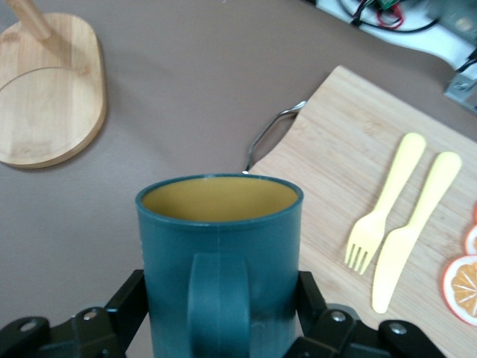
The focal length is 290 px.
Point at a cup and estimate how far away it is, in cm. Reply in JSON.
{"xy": [220, 233], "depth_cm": 10.1}
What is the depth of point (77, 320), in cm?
10.8
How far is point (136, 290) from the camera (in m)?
0.135
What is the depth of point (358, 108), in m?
0.311
